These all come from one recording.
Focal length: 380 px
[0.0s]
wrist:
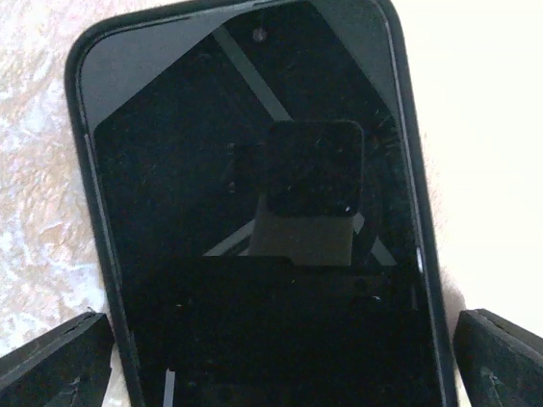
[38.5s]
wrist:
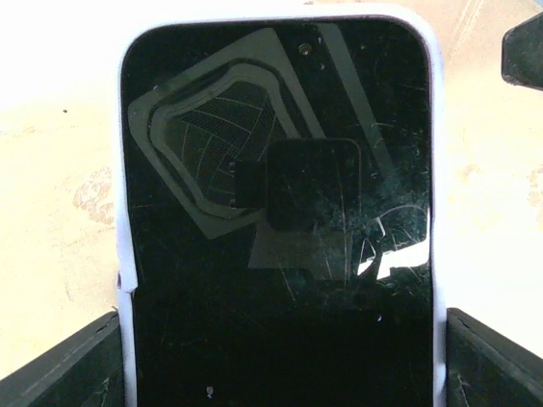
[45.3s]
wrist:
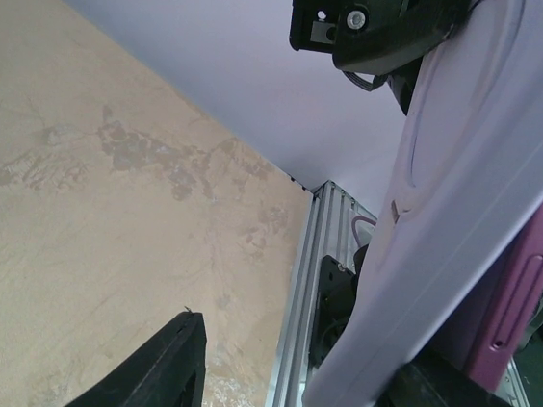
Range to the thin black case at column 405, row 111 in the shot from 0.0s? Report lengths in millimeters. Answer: 84 millimeters
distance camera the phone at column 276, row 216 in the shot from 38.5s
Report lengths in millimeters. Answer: 87 millimeters
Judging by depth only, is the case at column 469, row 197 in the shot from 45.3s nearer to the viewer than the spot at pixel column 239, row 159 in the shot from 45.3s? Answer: yes
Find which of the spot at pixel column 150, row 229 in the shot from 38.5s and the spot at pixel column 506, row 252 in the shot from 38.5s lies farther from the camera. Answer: the spot at pixel column 506, row 252 in the shot from 38.5s
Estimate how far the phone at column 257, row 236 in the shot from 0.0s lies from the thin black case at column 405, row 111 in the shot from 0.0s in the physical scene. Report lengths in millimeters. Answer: 44 millimeters
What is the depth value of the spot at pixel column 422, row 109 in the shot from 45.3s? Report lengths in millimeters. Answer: 99 millimeters
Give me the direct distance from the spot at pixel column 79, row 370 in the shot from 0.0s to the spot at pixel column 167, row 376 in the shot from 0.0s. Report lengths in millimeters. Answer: 21 millimeters
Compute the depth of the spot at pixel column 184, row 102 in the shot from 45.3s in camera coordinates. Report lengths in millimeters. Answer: 654 millimeters
